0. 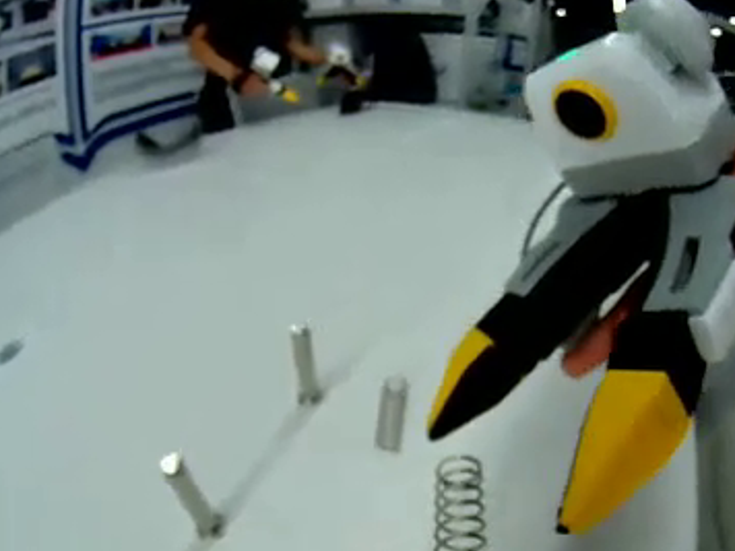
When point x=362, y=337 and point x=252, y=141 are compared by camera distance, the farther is point x=252, y=141.
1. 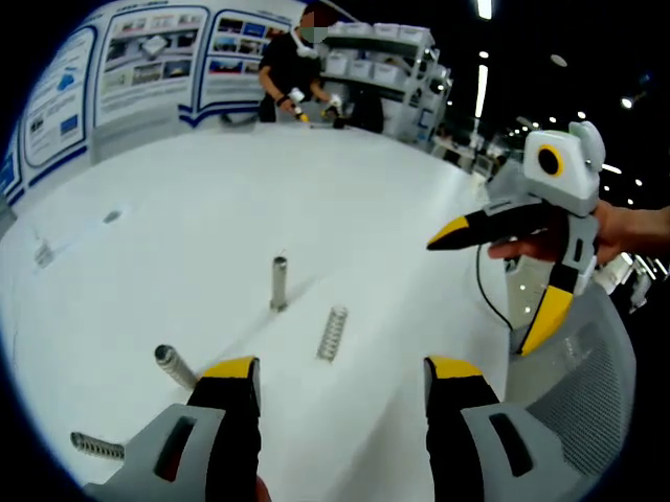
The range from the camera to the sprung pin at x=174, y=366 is 9.5 cm.
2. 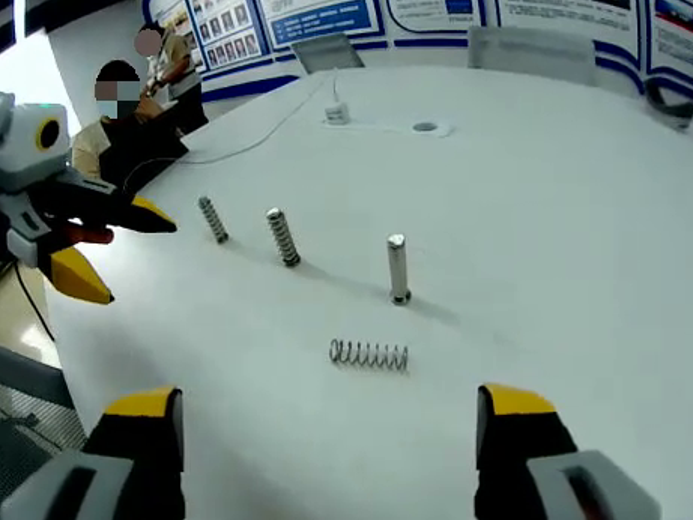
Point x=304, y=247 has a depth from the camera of 30.8 cm.
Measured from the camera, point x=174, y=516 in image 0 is 20.5 cm away.
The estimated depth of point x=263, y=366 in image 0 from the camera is 31.8 cm.
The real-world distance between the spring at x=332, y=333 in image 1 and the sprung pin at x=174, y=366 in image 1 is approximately 13.6 cm.
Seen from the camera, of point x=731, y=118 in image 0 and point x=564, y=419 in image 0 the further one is point x=564, y=419 in image 0.
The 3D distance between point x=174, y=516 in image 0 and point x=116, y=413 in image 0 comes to 10.9 cm.
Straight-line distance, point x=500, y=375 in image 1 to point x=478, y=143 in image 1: 608.2 cm.
